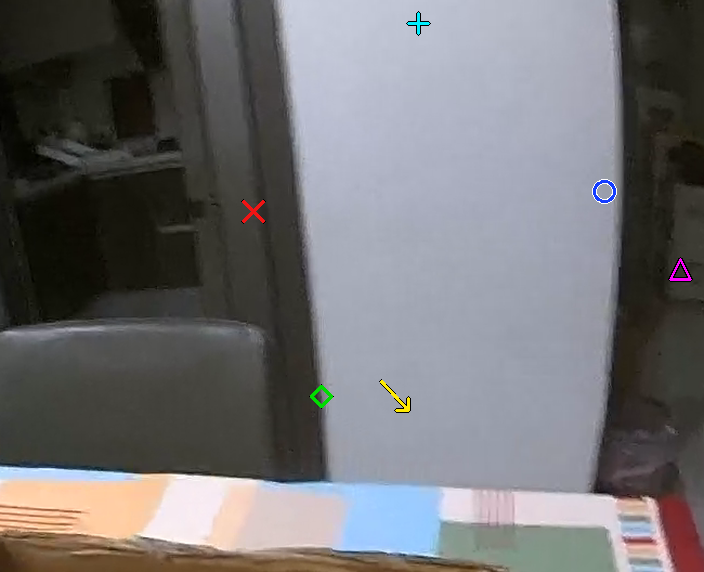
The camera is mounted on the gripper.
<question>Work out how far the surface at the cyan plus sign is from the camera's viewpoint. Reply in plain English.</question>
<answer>About 115 centimeters.</answer>
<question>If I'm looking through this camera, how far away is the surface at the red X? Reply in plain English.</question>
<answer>Close to 142 centimeters.</answer>
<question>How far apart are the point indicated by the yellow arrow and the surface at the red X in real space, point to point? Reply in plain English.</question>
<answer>It's about 54 centimeters.</answer>
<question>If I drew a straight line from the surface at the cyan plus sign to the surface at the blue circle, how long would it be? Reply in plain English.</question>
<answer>45 centimeters</answer>
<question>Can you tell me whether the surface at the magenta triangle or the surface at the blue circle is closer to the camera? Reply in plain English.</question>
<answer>The surface at the blue circle is nearer.</answer>
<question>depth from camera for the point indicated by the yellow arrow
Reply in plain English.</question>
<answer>Close to 140 centimeters.</answer>
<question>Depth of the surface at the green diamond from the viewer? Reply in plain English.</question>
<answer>Maybe 142 centimeters.</answer>
